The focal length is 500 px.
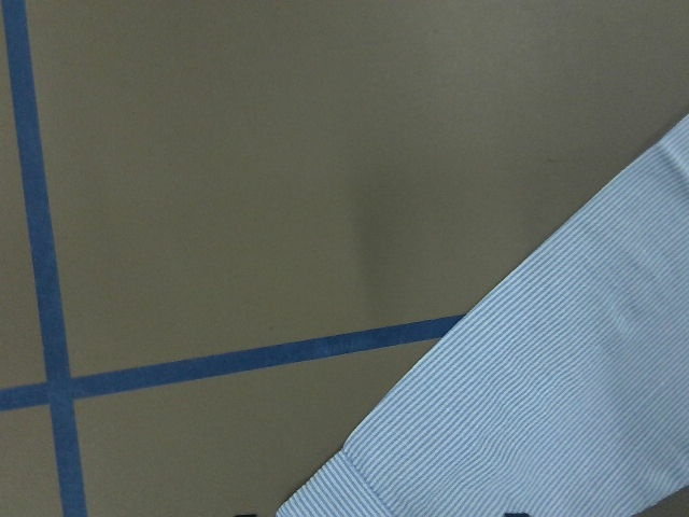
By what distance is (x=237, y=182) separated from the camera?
24.3 cm

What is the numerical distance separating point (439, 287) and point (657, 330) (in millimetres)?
126

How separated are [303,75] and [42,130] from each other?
0.12m

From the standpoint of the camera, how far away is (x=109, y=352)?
0.23 m

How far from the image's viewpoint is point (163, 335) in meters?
0.23

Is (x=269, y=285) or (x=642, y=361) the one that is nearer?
(x=269, y=285)

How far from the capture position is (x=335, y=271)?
9.78 inches

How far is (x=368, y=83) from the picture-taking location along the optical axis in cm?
25.8

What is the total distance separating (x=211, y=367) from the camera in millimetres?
236

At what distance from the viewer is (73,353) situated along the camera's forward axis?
0.742 feet

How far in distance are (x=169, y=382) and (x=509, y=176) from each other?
0.658 ft

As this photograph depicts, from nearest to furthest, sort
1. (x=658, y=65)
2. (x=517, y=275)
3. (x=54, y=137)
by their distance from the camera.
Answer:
(x=54, y=137) < (x=517, y=275) < (x=658, y=65)

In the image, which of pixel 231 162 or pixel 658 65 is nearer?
pixel 231 162

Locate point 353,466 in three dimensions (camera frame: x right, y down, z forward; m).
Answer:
(0.004, 0.099, 0.241)

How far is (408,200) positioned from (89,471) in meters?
0.20

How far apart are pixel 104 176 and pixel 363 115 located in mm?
128

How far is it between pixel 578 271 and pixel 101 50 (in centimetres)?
26.4

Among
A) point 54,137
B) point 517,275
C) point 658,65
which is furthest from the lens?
point 658,65

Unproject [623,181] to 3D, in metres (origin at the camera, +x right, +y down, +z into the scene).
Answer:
(0.155, -0.044, 0.278)

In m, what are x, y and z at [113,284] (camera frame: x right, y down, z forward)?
(-0.107, 0.011, 0.231)

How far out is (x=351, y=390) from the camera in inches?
9.69

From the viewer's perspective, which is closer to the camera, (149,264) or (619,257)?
(149,264)

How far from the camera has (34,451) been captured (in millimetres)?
221
